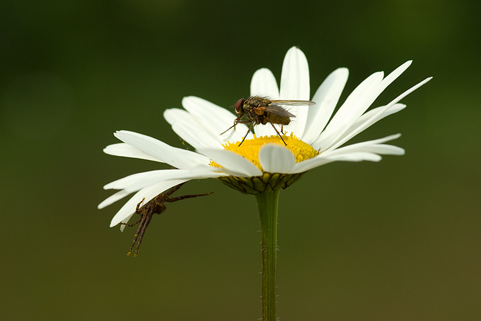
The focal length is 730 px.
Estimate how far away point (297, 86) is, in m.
0.100
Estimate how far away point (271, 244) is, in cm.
7.8
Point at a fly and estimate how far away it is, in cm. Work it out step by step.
Pixel: (265, 113)
Endpoints: (220, 134), (315, 104)
Apparent size = sqrt((315 - 220)**2 + (134 - 104)**2) = 100 px
Real size ~ 1.2 cm
Distance from the camera = focal length * real size / apparent size = 730 * 1.2 / 100 = 8.8 cm
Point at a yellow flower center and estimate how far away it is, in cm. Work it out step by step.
Pixel: (260, 142)
Endpoints: (210, 161), (315, 150)
Apparent size = sqrt((315 - 210)**2 + (161 - 150)**2) = 106 px
Real size ~ 1.2 cm
Distance from the camera = focal length * real size / apparent size = 730 * 1.2 / 106 = 8.3 cm
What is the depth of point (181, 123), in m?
0.100
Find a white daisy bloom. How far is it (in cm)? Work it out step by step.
Pixel: (266, 143)
Endpoints: (103, 186), (429, 79)
Apparent size = sqrt((429 - 103)**2 + (186 - 79)**2) = 343 px
Real size ~ 4.1 cm
Distance from the camera = focal length * real size / apparent size = 730 * 4.1 / 343 = 8.7 cm
